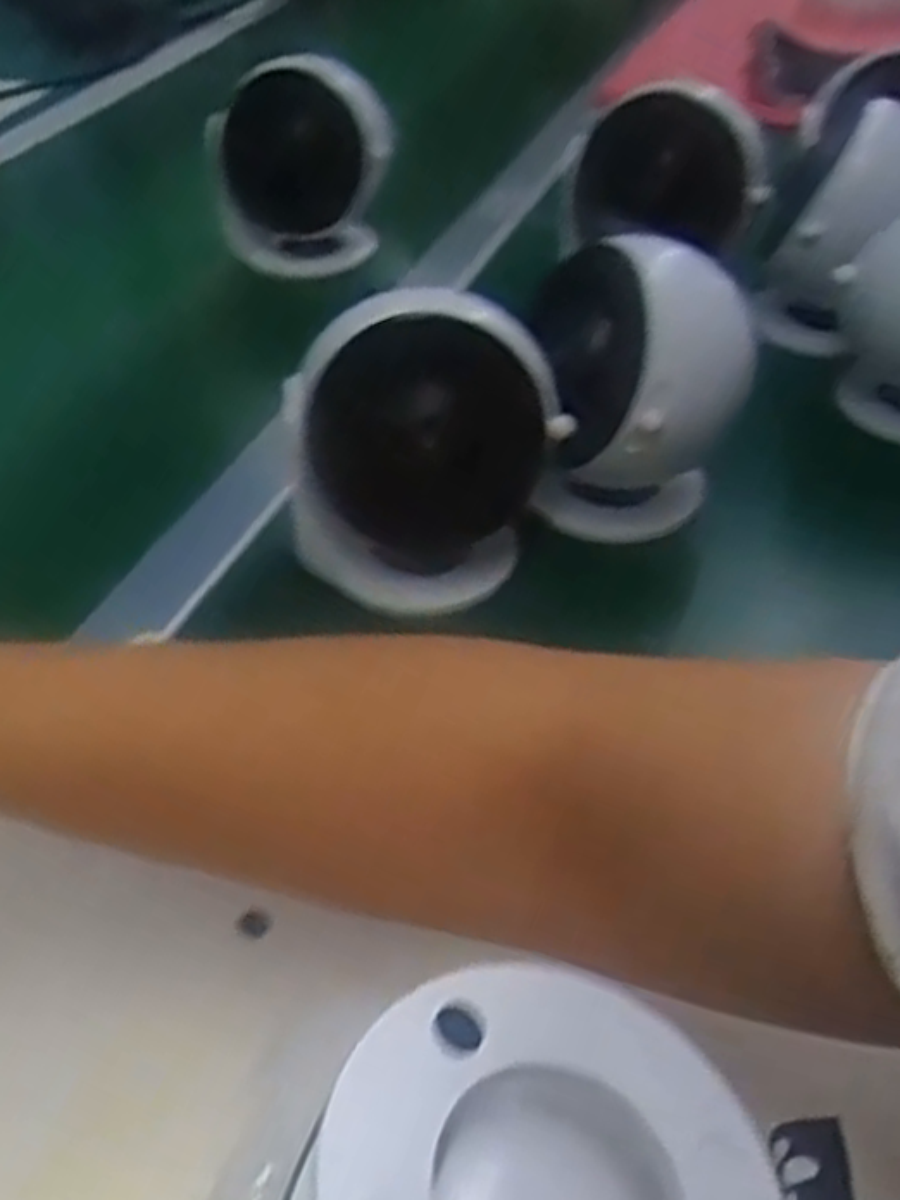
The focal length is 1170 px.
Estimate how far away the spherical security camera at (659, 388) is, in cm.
50.4
